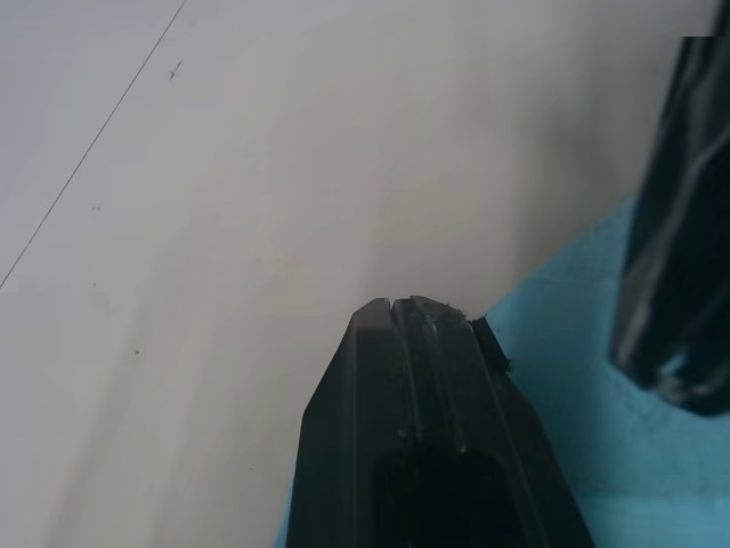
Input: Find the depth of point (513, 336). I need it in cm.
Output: roughly 8.2 cm
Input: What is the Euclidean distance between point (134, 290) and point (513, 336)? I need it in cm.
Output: roughly 11.1 cm
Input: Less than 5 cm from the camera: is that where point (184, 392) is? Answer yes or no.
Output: no
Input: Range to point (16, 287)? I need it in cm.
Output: roughly 15.9 cm
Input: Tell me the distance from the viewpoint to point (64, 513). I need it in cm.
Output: roughly 11.0 cm
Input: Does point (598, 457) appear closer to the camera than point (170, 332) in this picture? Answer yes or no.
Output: yes
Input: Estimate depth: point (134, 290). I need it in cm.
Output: roughly 13.5 cm
